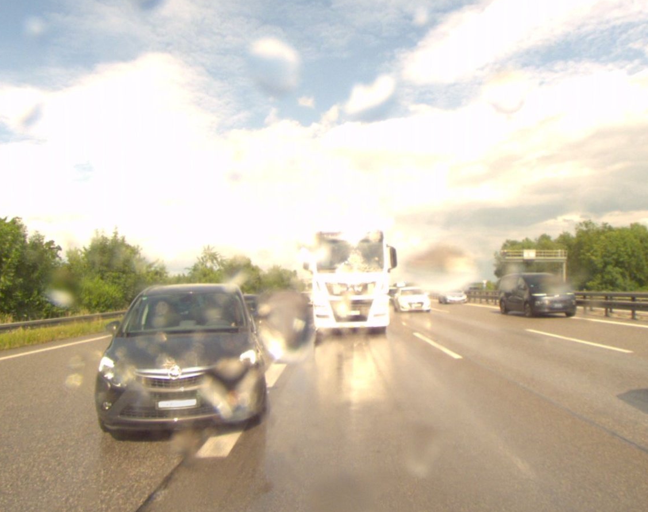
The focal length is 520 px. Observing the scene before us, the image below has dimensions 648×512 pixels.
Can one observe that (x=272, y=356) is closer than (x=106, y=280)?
Yes

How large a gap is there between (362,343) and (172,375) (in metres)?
11.7

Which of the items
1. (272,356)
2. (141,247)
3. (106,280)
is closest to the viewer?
(272,356)

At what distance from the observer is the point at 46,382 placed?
1009 centimetres

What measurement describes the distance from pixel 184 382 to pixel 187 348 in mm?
726

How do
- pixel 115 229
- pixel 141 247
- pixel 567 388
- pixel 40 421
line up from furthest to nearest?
pixel 141 247, pixel 115 229, pixel 567 388, pixel 40 421

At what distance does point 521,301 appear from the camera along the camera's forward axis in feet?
73.4

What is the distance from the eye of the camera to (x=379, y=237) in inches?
662

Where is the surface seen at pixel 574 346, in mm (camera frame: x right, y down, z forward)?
(6194, 2219, 12562)

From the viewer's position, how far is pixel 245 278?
79.8 meters

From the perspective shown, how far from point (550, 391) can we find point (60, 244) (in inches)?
1520

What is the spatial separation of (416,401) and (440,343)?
24.0 ft

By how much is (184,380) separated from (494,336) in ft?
40.8

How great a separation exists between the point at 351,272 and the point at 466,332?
4308mm

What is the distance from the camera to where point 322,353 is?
1628 centimetres

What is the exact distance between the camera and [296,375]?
386 inches

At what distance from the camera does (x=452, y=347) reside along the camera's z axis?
13676 mm

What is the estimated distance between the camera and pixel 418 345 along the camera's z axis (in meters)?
14.0

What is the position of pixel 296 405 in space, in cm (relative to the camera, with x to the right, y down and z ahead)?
(-37, 215, 733)

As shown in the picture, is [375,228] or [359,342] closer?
[359,342]

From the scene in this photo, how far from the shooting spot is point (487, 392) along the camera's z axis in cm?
775

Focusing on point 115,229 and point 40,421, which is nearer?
point 40,421

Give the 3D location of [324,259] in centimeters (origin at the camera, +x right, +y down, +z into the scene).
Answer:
(7, 16, 1763)
